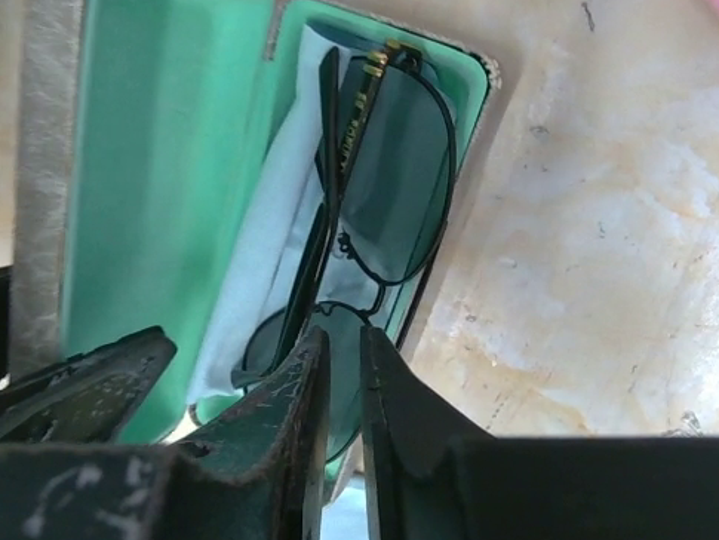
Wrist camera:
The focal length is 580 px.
Relative to the camera, the surface at (x=344, y=527) sits at a depth of twenty-two centimetres.
Measured from the camera, the surface at (x=565, y=104) is fifteen centimetres away.
Along the camera's viewing axis, the surface at (x=267, y=33) is seventeen centimetres out.
